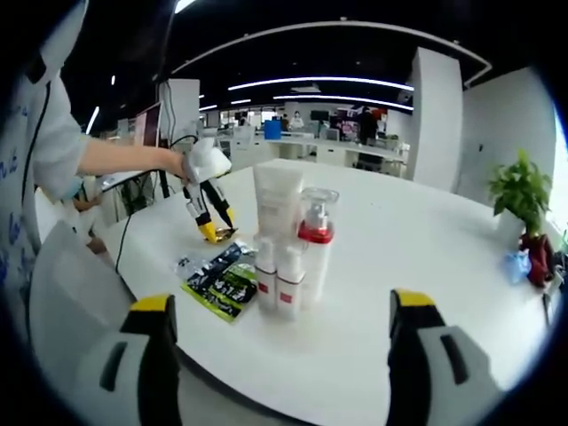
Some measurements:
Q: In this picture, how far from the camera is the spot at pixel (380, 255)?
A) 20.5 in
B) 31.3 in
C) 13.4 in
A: C)
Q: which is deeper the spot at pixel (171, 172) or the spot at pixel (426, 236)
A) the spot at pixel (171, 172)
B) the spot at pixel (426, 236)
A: B)
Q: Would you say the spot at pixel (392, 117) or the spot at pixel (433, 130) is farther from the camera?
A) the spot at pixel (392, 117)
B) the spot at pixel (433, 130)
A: A)
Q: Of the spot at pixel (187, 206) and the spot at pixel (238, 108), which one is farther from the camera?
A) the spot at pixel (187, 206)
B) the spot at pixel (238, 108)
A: B)
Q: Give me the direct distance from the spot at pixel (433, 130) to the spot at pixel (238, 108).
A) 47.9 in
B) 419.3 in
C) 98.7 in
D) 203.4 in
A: D)
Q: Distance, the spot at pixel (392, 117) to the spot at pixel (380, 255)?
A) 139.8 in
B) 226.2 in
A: B)
